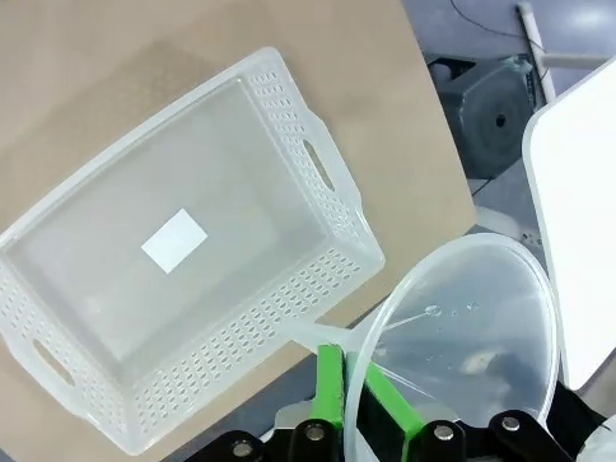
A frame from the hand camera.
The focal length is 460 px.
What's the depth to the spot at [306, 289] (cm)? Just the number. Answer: 42.6
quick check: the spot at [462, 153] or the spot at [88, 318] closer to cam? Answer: spot at [88, 318]
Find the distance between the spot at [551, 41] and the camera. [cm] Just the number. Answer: 172.0
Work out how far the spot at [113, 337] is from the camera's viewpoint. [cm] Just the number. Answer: 39.3
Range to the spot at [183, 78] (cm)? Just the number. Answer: 36.9
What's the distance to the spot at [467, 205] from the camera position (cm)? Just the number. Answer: 53.7
